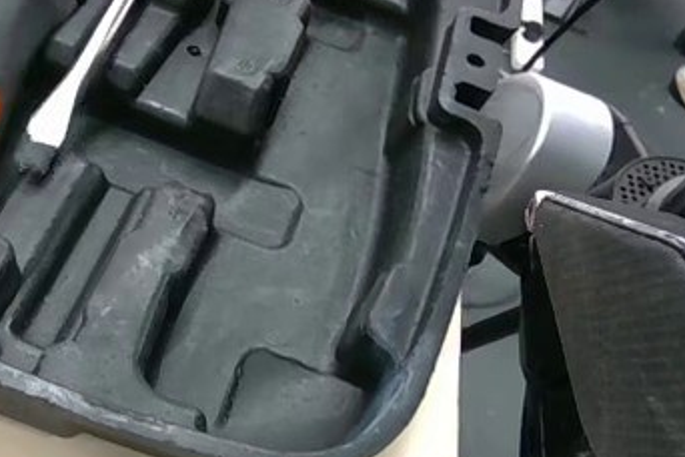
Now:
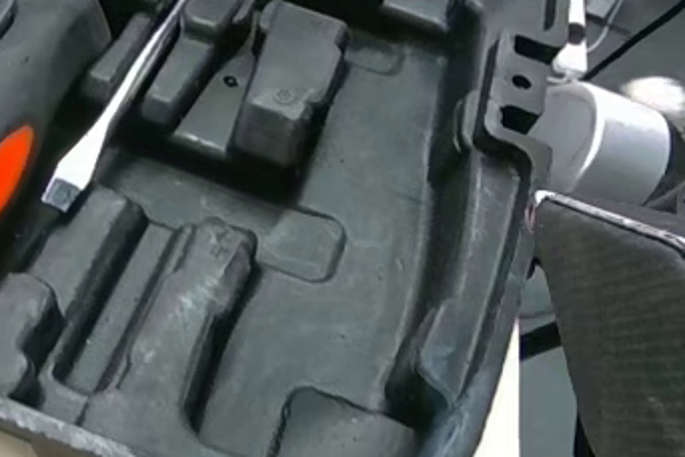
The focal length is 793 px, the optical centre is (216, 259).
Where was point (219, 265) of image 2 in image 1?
[176, 225]
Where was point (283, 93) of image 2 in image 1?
[244, 63]
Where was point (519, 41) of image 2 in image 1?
[475, 21]
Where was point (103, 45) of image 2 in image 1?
[68, 10]
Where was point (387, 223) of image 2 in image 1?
[342, 194]
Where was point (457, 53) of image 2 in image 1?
[416, 32]
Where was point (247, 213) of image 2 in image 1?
[206, 179]
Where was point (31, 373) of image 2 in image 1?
out of view
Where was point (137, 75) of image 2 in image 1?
[102, 43]
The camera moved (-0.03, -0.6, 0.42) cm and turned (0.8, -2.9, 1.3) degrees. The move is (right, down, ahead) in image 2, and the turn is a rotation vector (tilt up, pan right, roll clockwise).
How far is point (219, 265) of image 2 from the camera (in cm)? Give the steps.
In image 1: (176, 225)
Lens distortion: small
Without the rotation = (176, 225) rotated by (-0.8, 2.9, -1.3) degrees = (216, 237)
Disparity in y = 237 - 265 = -28 px
Pixels from centre = 237 - 259 = -22 px
Depth = (focal length · move down - pixels from centre · move ahead) / disparity = (793 · (-0.6) - (-22) · 0.42) / (-28) = (-475.8 - (-9.24)) / (-28) = -466.56 / (-28) = 16.7 cm
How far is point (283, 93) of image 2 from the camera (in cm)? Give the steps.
In image 1: (244, 63)
Lens distortion: small
Without the rotation = (244, 63) rotated by (-0.8, 2.9, -1.3) degrees = (280, 73)
Disparity in y = 73 - 93 = -20 px
Pixels from centre = 73 - 259 = -186 px
Depth = (focal length · move down - pixels from centre · move ahead) / disparity = (793 · (-0.6) - (-186) · 0.42) / (-20) = (-475.8 - (-78.12)) / (-20) = -397.68 / (-20) = 19.9 cm
